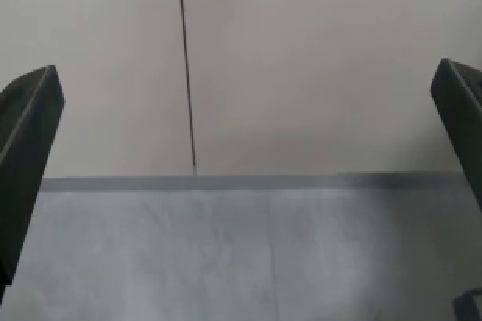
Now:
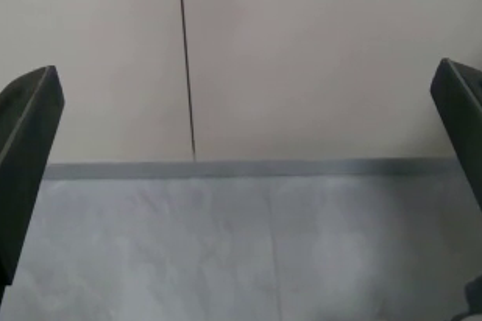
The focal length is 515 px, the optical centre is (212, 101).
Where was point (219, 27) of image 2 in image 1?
[219, 50]
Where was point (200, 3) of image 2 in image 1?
[201, 29]
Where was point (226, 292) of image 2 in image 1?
[226, 302]
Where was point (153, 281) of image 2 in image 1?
[155, 291]
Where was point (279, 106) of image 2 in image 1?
[277, 124]
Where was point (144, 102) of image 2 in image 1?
[147, 119]
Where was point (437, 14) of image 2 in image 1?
[428, 39]
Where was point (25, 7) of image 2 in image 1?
[34, 32]
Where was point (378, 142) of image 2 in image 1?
[372, 157]
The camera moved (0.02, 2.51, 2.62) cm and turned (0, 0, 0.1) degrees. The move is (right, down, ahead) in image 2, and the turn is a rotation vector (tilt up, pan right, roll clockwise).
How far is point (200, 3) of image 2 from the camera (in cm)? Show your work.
Match in image 1: (201, 29)
Lens distortion: small
Corrected for the turn = (201, 29) rotated by (0, 0, -0.1) degrees = (201, 29)
Shift in y = 29 - 3 = 26 px
Pixels from centre = 29 - 101 = -72 px
Depth = (focal length * move down - pixels from centre * move ahead) / shift = (515 * 2.51 - (-72) * 2.62) / 26 = (1292.65 - (-188.64)) / 26 = 1481.29 / 26 = 57.0 cm
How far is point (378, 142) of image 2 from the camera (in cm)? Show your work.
Match in image 1: (372, 157)
Lens distortion: small
Corrected for the turn = (372, 157) rotated by (0, 0, -0.1) degrees = (372, 157)
Shift in y = 157 - 142 = 15 px
Pixels from centre = 157 - 101 = 56 px
Depth = (focal length * move down - pixels from centre * move ahead) / shift = (515 * 2.51 - 56 * 2.62) / 15 = (1292.65 - 146.72) / 15 = 1145.93 / 15 = 76.4 cm
